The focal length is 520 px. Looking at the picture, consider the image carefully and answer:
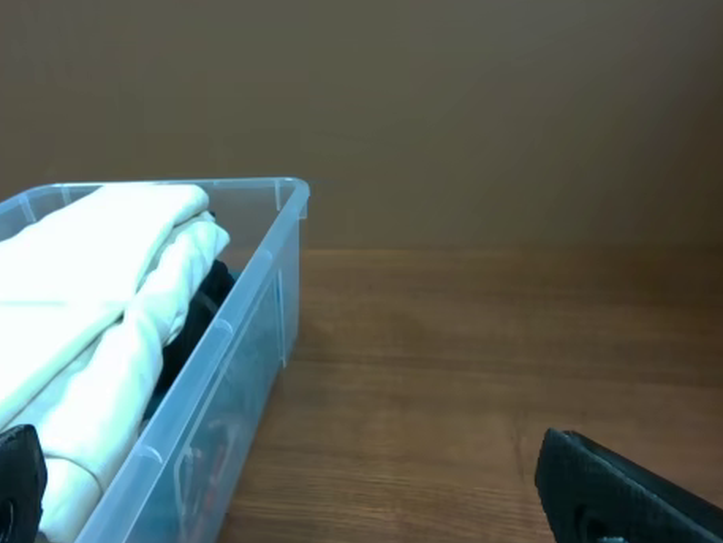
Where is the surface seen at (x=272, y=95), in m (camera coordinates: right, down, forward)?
(-0.098, -0.193, 0.552)

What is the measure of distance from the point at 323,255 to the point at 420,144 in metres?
0.169

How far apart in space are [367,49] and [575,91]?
8.36 inches

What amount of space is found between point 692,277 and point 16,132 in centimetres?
77.3

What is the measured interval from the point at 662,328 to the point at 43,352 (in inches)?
18.38

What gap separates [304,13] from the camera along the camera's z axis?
0.510 meters

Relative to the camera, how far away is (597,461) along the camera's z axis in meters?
0.084

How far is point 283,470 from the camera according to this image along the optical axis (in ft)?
1.072

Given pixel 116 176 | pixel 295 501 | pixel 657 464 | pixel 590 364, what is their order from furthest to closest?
1. pixel 116 176
2. pixel 590 364
3. pixel 657 464
4. pixel 295 501

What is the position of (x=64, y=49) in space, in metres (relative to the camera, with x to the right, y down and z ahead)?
(-0.334, -0.250, 0.537)

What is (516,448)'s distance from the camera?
13.49 inches

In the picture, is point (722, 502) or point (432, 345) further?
point (432, 345)

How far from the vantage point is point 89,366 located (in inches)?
8.97

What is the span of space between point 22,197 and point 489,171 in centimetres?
47.3

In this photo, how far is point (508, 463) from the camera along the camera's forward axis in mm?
332

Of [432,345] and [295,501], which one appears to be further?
[432,345]

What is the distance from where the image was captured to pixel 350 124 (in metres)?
0.563

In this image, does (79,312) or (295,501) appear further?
(295,501)

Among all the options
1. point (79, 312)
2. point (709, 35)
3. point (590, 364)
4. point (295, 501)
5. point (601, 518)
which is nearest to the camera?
point (601, 518)

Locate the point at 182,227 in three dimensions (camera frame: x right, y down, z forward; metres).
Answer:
(-0.130, -0.032, 0.361)

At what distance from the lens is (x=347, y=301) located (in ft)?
1.700

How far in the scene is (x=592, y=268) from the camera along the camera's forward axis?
566 millimetres

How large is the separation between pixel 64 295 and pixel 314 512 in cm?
18.9
